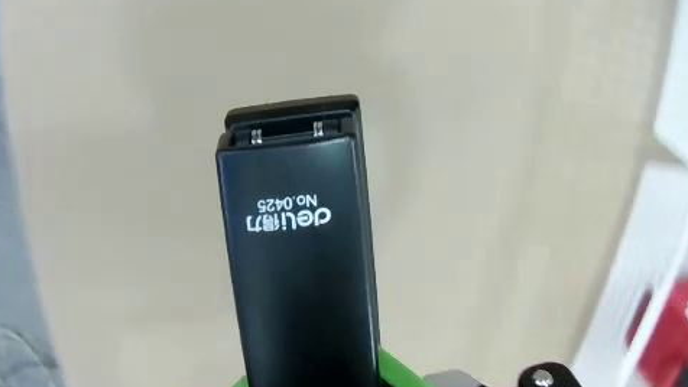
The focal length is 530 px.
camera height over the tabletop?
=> around 11.4 inches
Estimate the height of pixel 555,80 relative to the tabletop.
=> around 0.0 inches
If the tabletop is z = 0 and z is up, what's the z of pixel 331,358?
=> around 8.1 inches
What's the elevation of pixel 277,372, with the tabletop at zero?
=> around 8.1 inches
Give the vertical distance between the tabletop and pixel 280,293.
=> around 8.0 inches
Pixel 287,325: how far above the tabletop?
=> around 8.0 inches
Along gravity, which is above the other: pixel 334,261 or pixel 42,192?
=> pixel 334,261
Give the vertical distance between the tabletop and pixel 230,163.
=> around 7.7 inches
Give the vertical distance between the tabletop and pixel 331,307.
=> around 8.0 inches
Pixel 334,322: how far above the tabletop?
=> around 8.0 inches
